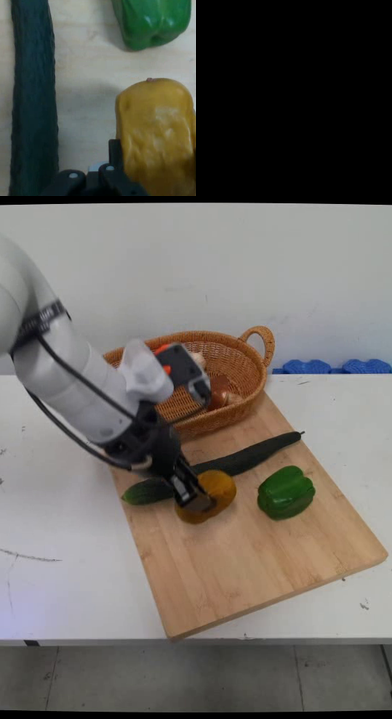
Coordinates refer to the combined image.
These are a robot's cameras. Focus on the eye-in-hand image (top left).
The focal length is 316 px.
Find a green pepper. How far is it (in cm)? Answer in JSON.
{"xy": [152, 17], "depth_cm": 27.3}
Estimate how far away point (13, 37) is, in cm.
31.3
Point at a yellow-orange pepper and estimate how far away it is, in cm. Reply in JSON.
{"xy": [157, 141], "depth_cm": 17.8}
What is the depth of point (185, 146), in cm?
17.9
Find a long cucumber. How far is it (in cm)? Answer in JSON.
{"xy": [34, 109], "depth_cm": 28.3}
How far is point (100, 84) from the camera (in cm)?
31.3
